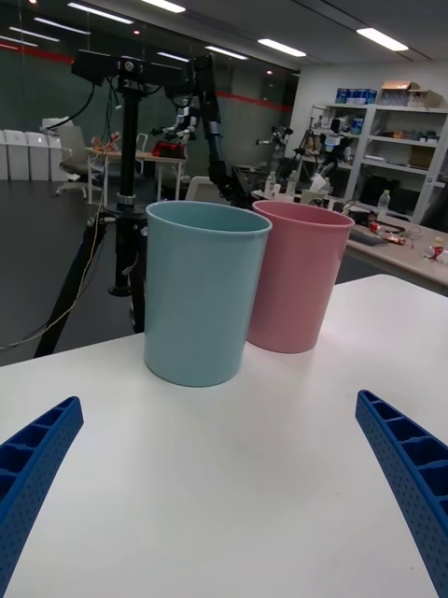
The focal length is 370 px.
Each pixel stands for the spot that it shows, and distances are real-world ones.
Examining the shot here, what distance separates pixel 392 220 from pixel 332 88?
6.068 m

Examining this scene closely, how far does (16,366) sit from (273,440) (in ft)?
1.151

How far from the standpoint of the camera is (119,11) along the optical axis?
598.0cm

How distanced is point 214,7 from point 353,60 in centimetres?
289.3

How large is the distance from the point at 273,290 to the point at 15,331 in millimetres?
1974

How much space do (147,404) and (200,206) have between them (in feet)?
0.953

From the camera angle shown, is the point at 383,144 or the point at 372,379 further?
the point at 383,144

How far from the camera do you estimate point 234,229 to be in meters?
0.543

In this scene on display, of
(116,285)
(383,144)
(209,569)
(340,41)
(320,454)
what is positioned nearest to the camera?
(209,569)

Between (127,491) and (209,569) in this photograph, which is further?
(127,491)

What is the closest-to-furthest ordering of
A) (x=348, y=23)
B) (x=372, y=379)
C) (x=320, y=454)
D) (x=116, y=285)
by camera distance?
(x=320, y=454)
(x=372, y=379)
(x=116, y=285)
(x=348, y=23)

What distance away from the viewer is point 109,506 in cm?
33.1

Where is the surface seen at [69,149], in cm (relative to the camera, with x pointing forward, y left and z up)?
(522.1, 218.6, 216.7)

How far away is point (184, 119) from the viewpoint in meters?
5.746

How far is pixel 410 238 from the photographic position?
2.084 metres

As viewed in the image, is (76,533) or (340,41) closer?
(76,533)

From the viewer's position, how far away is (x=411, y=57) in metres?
6.064

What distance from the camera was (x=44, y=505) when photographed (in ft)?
1.062

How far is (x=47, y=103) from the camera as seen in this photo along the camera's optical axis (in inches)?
236.69

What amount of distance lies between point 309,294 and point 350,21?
6210 mm

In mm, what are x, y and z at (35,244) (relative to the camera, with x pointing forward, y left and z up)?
(3437, 1762, 538)

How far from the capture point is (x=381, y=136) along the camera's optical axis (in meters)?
6.632

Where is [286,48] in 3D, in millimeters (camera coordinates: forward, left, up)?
(6691, -1173, 4656)
